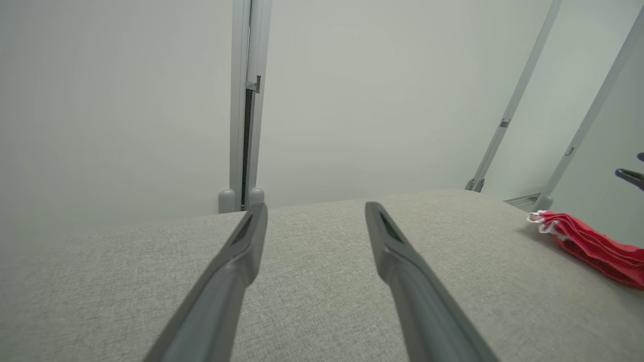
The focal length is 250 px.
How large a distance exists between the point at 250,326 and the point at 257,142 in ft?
1.526

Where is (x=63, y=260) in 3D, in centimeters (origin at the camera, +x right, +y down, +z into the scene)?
(-21.3, 5.6, 19.1)

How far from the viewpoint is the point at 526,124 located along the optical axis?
1081mm

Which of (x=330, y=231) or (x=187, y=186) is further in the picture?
(x=187, y=186)

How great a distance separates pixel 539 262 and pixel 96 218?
0.751m

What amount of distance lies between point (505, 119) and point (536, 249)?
88.6 centimetres

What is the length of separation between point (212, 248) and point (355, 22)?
557 millimetres

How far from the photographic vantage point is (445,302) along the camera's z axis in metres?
0.062

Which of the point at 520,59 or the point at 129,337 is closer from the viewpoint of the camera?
the point at 129,337

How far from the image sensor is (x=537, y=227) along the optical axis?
1.331ft

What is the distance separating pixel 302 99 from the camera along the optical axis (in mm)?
570

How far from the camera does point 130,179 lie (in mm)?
479

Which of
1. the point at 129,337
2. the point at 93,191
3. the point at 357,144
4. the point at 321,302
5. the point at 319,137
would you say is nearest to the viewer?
the point at 129,337

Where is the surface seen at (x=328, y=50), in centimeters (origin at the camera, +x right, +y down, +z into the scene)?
(1.1, -31.4, 54.3)

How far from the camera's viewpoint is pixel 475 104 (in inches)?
34.21

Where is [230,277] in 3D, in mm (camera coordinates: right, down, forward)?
(-25, 23, 67)

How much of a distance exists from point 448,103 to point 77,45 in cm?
90.8

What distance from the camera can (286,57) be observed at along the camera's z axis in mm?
510

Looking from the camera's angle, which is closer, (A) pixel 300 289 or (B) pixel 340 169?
(A) pixel 300 289

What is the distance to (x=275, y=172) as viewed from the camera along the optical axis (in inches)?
24.74

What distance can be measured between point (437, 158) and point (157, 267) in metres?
0.932

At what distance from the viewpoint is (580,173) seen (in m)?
0.878

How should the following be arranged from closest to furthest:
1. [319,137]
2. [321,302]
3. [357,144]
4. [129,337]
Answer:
[129,337] < [321,302] < [319,137] < [357,144]
